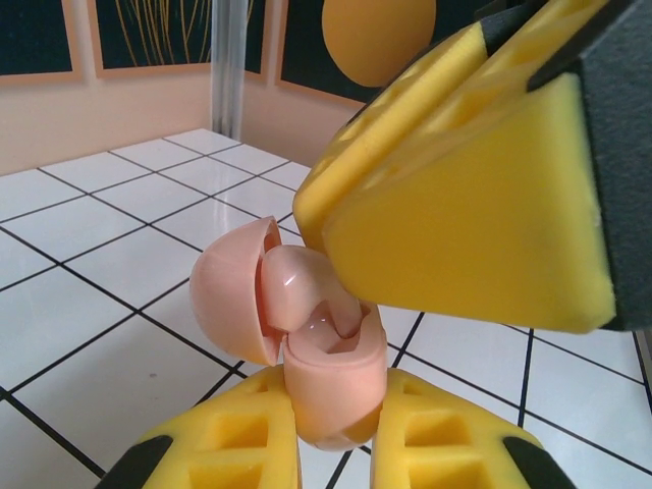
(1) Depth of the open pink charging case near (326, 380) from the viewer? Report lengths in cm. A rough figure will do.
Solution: 7 cm
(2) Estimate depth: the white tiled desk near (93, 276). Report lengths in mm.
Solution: 357 mm
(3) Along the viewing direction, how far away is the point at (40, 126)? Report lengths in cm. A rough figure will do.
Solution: 49 cm
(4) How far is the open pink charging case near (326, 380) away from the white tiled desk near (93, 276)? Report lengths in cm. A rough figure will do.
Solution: 35 cm
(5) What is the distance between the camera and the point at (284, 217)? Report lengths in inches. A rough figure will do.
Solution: 20 in
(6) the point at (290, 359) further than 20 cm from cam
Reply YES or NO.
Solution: NO
